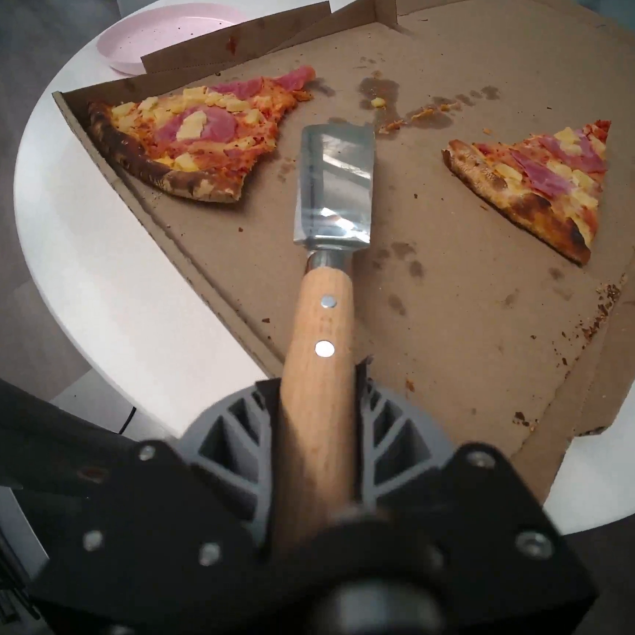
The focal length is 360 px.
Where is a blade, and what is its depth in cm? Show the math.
Position in the image: (335, 178)
Edges: (297, 184), (372, 189)
Size in the image = √((372 - 297)² + (189 - 184)²) = 75 px
Real size ≈ 4.0 cm
Distance = focal length · real size / size in the image = 360 · 4.0 / 75 = 19.2 cm
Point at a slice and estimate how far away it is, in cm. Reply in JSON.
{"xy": [198, 138], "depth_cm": 27.8}
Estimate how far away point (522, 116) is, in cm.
33.9
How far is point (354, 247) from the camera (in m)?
0.17
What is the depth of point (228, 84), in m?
0.33
